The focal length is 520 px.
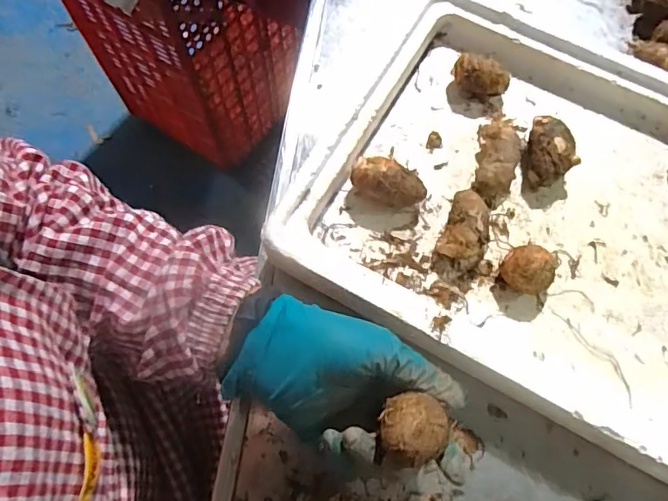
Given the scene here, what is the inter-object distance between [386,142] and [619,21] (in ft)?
0.95

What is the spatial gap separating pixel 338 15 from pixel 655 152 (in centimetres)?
32.0

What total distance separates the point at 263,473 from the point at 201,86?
0.86 meters

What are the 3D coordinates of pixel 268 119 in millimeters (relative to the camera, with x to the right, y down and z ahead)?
(-167, -334, 1320)

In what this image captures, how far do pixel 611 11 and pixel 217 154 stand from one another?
0.95 meters

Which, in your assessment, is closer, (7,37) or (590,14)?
(590,14)

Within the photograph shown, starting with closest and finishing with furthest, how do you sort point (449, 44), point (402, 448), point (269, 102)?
point (402, 448) < point (449, 44) < point (269, 102)

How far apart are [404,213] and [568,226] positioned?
130 mm

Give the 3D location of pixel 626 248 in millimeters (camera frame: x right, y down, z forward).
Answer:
(230, -2, 408)

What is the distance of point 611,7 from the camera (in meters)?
0.52

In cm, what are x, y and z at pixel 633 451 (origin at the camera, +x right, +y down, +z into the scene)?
(18.9, 12.7, 32.7)

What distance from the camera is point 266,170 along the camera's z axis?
137.3 cm

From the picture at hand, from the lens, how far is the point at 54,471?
237mm

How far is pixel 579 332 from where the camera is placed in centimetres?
38.0

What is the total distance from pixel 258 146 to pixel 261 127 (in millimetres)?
50

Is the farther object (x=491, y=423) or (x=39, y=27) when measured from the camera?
(x=39, y=27)

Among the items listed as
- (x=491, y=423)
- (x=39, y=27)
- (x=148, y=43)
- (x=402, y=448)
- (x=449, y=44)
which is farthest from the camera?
(x=39, y=27)

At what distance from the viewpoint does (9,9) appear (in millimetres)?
1593

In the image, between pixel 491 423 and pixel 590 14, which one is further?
pixel 590 14

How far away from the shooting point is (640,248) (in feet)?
1.34

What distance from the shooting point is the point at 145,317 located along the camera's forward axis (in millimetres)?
304

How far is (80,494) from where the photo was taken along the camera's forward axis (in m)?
0.25

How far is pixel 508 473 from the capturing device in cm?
36.6
